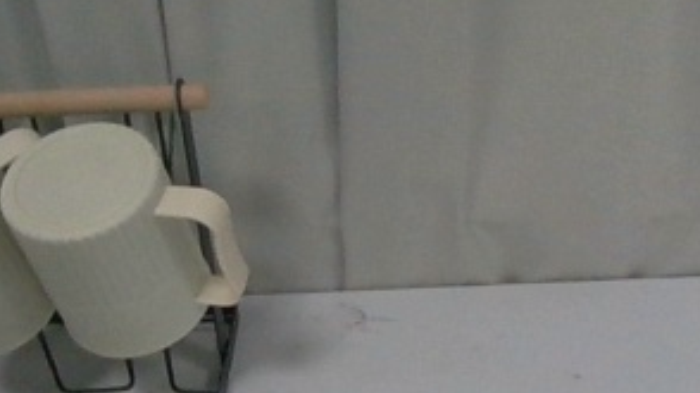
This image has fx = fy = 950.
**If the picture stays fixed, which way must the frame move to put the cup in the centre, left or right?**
left

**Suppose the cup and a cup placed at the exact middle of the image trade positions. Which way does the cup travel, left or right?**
left

